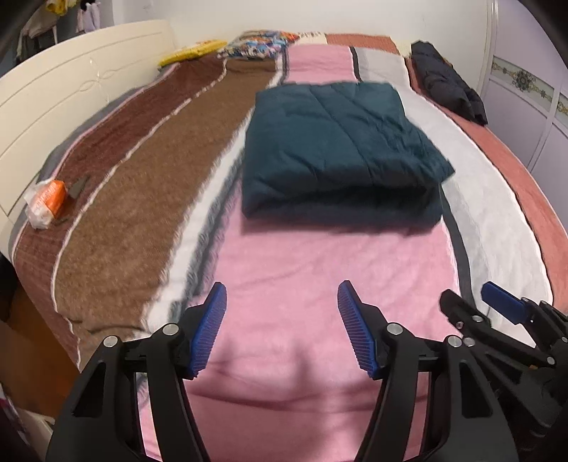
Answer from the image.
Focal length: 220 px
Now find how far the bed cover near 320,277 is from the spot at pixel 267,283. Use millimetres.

63mm

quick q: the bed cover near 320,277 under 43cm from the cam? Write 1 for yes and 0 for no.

1

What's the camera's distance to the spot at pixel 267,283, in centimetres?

25.4cm

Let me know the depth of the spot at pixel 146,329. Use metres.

0.212m

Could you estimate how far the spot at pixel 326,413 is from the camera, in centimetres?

16.3cm

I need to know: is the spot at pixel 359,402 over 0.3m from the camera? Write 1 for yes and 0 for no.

0

